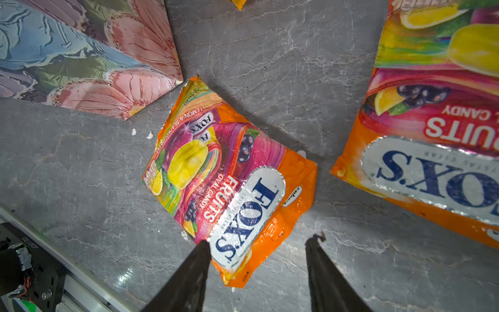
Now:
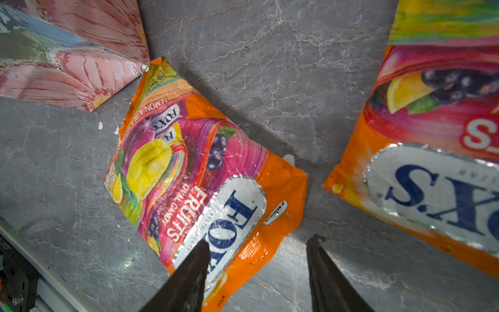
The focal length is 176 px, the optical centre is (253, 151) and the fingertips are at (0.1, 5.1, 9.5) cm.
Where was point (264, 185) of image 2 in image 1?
[284, 173]
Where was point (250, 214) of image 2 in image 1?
[273, 196]
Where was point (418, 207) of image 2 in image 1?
[400, 181]
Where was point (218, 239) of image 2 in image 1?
[247, 217]
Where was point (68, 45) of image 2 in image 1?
[125, 66]
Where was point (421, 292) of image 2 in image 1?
[408, 252]
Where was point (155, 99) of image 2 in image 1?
[192, 108]
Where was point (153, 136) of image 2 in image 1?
[192, 137]
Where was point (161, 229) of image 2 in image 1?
[199, 213]
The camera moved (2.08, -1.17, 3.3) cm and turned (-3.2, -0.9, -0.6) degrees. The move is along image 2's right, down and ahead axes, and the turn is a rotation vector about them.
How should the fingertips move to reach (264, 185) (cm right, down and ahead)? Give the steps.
Same point in image 1: (284, 173)
Lens distortion: small
With the camera's turn undone = (284, 173) rotated by (3.2, 0.9, 0.6) degrees = (287, 163)
Disparity in x = 287 - 264 = 23 px
Pixels from centre = 287 - 253 = 34 px
Depth = (focal length * move right - pixels from centre * move ahead) / disparity = (176 * 2.08 - 34 * 3.3) / 23 = (366.08 - 112.2) / 23 = 253.88 / 23 = 11.0 cm
Right of the camera = (x - centre x) * depth / focal length = (264 - 253) * 11.0 / 176 = 0.7 cm
Down from the camera = (y - centre y) * depth / focal length = (185 - 151) * 11.0 / 176 = 2.1 cm
From the fingertips = (right, down, depth) - fingertips = (0.7, 2.1, 11.0) - (0.1, 5.1, 9.5) = (0.6, -3.0, 1.5) cm
Between the fingers? no
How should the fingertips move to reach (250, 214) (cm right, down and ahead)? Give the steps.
Same point in image 1: (273, 196)
Lens distortion: small
With the camera's turn undone = (273, 196) rotated by (3.2, 0.9, 0.6) degrees = (275, 186)
Disparity in y = 186 - 214 = -28 px
Pixels from centre = 186 - 151 = 35 px
Depth = (focal length * move down - pixels from centre * move ahead) / disparity = (176 * (-1.17) - 35 * 3.3) / (-28) = (-205.92 - 115.5) / (-28) = -321.42 / (-28) = 11.5 cm
Right of the camera: about -0.2 cm
Down from the camera: about 3.8 cm
From the fingertips = (right, down, depth) - fingertips = (-0.2, 3.8, 11.5) - (0.1, 5.1, 9.5) = (-0.3, -1.3, 2.0) cm
Between the fingers? no
